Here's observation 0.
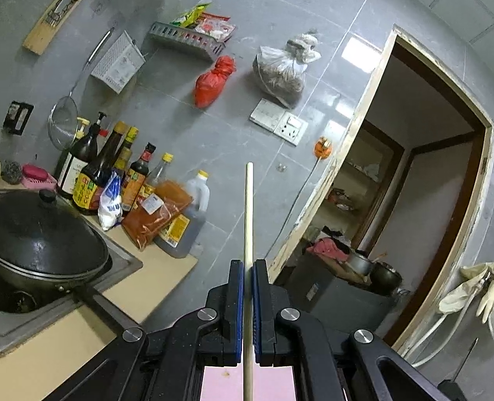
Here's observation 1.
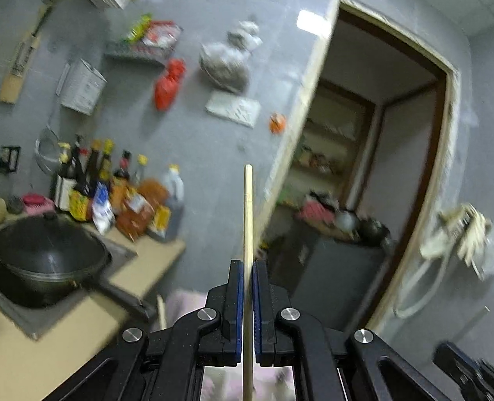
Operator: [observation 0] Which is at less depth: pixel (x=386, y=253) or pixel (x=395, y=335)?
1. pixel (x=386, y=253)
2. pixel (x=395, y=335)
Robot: 2.
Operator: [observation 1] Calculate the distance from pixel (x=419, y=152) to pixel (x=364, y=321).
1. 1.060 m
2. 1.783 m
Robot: 1.
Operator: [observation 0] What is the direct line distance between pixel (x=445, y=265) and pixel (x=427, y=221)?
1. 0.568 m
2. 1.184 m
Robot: 1.
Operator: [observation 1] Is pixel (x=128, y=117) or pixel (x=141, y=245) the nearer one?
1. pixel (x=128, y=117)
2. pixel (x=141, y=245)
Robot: 2.
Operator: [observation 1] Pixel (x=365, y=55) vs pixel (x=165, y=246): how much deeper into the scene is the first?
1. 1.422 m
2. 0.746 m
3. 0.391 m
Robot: 2.
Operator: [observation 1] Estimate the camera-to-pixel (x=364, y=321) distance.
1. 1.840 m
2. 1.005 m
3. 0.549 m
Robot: 2.
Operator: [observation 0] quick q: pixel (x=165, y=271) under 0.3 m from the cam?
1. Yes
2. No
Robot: 2.
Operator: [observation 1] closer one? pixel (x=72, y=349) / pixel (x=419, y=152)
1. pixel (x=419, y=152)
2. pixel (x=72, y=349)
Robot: 2.
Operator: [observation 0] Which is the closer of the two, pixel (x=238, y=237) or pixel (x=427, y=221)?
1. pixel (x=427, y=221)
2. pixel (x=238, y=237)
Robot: 2.
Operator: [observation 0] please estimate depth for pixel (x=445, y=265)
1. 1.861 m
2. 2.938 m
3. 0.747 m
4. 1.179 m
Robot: 3.
